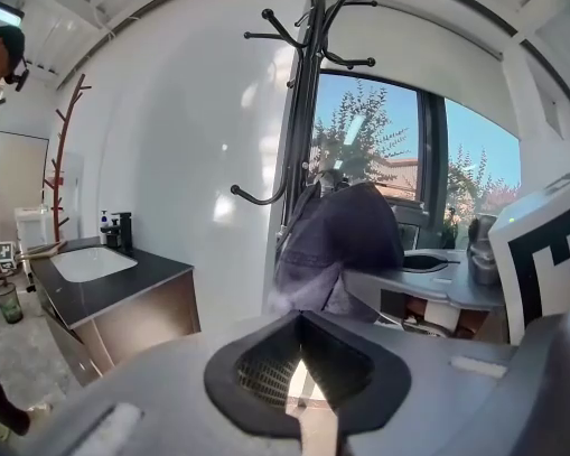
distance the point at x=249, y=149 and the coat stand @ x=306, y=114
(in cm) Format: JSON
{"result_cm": 31.8}

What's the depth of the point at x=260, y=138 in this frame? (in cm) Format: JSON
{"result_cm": 53.4}

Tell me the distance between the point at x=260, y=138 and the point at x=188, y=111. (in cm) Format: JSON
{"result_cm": 36.8}

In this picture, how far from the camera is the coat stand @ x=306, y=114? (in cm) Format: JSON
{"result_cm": 27.5}

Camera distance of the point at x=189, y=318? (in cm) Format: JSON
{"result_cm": 60.3}

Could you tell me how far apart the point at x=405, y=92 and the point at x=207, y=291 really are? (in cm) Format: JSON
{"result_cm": 143.4}

